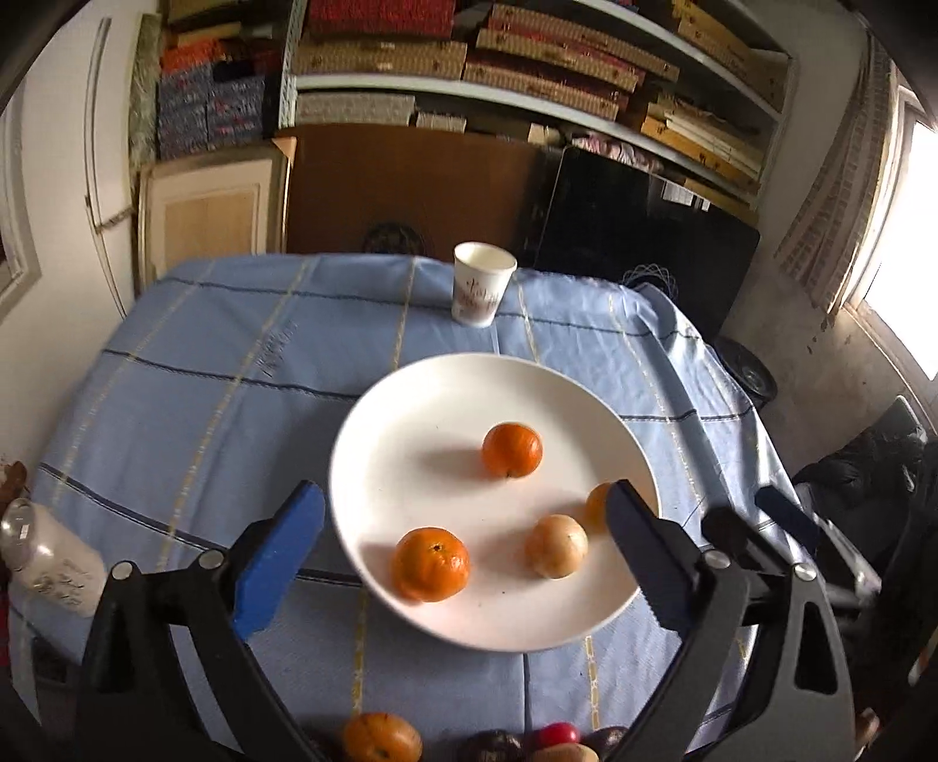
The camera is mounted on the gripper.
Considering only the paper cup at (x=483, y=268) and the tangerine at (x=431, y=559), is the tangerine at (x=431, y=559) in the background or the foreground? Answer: The foreground.
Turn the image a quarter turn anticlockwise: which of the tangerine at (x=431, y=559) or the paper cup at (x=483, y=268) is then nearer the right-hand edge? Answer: The tangerine.
